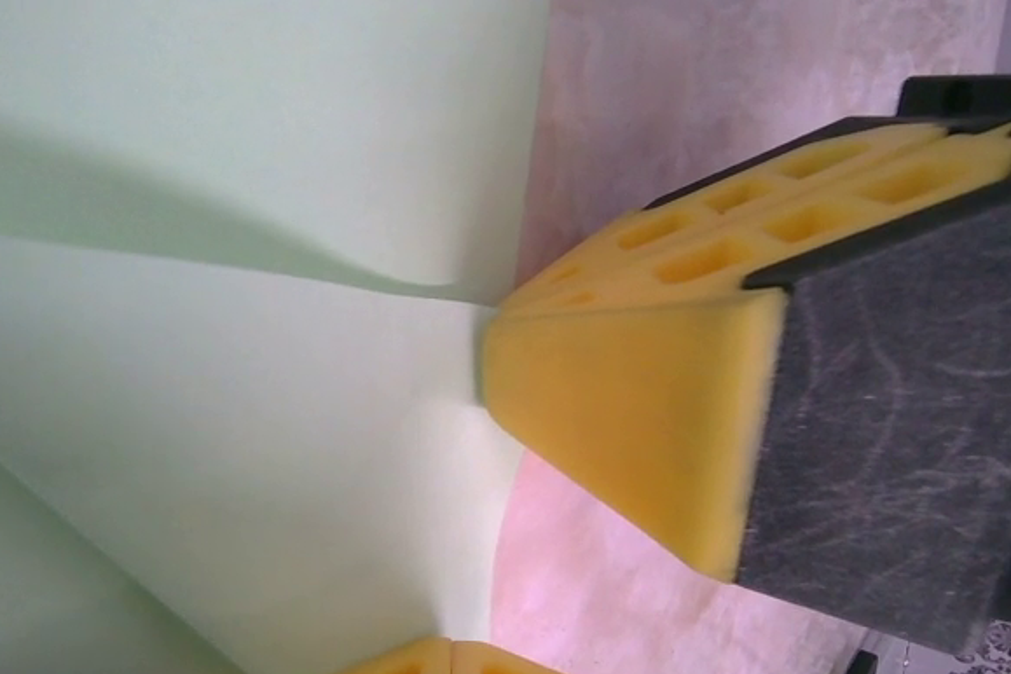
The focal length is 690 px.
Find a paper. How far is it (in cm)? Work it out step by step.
Location: (275, 444)
Edge pixels: (172, 608), (221, 268)
Size in pixels = sqrt((221 - 172)**2 + (608 - 268)**2) = 344 px
Real size ~ 3.7 cm
Distance = focal length * real size / size in pixels = 690 * 3.7 / 344 = 7.4 cm
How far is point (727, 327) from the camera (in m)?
0.06
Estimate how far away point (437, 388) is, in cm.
9.9
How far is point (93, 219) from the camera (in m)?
0.06
